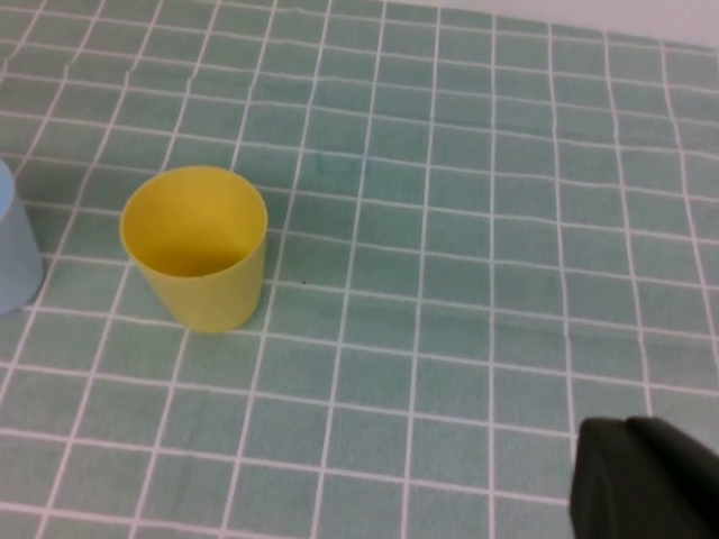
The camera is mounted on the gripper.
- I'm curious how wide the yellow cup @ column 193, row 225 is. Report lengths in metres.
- Roughly 0.073 m
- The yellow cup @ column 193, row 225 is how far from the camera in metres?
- Roughly 0.421 m
